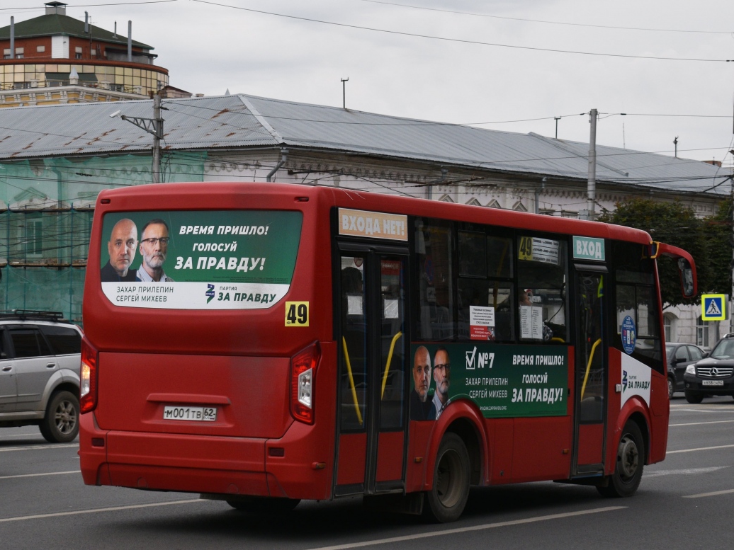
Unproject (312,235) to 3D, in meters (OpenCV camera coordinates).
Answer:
(-0.39, -0.28, 9.04)

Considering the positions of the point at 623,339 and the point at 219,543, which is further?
the point at 623,339

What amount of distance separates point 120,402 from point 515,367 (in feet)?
11.7

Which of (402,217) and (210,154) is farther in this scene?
(210,154)

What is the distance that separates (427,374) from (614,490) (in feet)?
12.1

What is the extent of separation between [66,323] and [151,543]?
428 inches

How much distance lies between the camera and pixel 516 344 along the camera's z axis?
36.8ft

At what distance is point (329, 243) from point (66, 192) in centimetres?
4399

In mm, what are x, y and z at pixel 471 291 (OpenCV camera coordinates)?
(870, 142, 10641)

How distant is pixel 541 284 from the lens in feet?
38.0

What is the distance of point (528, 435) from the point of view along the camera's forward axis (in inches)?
445

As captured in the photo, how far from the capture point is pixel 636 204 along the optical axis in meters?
52.7

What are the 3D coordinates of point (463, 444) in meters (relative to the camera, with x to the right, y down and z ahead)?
(0.79, 1.40, 10.55)

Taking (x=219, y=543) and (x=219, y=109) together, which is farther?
(x=219, y=109)

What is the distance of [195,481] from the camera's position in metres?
9.10

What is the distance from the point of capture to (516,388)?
11145mm

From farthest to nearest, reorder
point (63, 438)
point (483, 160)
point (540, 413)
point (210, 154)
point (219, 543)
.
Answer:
point (483, 160) > point (210, 154) > point (63, 438) > point (540, 413) > point (219, 543)

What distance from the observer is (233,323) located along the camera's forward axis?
9.07m

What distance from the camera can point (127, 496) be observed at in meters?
12.1

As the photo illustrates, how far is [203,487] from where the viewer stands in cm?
911

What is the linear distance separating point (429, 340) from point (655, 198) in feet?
184

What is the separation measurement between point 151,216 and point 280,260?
45.4 inches

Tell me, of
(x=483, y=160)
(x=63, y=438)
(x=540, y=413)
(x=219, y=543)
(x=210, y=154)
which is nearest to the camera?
(x=219, y=543)
